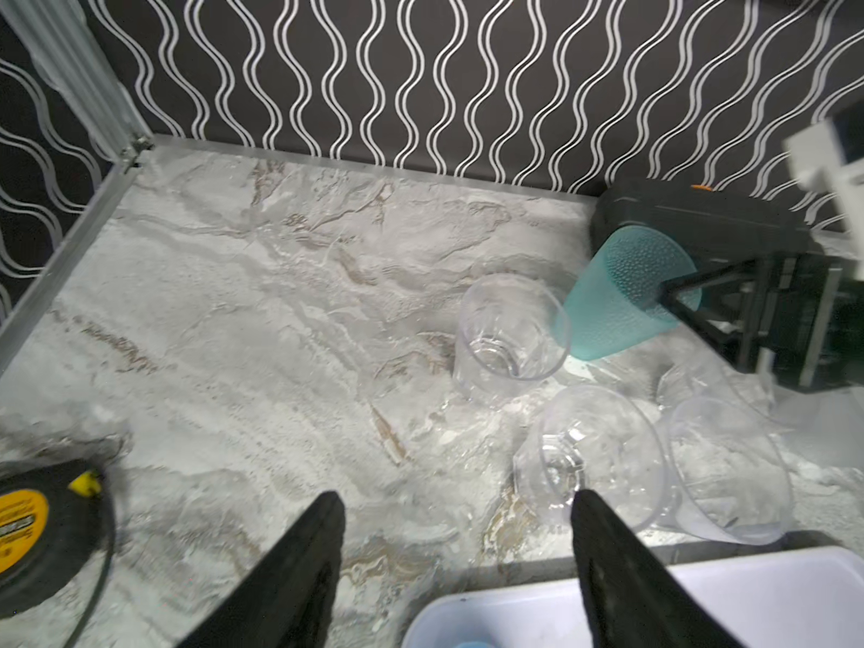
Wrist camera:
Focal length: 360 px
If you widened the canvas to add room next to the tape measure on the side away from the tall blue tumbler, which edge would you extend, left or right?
left

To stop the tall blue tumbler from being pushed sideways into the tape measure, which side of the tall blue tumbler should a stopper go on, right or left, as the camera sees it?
left

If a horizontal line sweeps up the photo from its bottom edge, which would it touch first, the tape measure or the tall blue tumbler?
the tape measure

